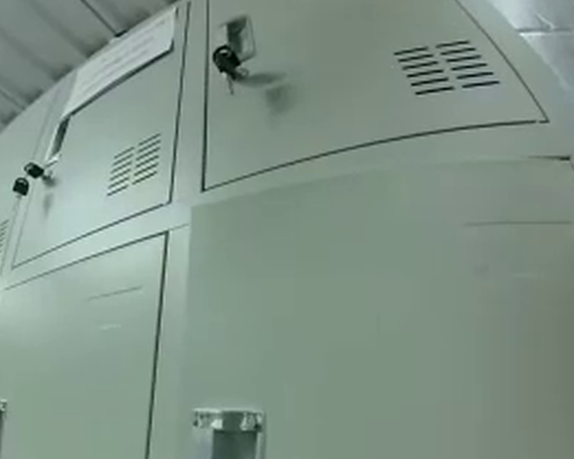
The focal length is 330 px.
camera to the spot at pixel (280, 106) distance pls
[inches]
Close to 12.1 inches.
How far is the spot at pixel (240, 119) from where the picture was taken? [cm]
I'd estimate 31.4 centimeters.
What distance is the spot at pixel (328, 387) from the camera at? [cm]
16.9 centimeters.
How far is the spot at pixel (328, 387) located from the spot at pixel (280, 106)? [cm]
Around 23.4 centimeters.
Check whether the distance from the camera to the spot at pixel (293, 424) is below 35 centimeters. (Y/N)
Y
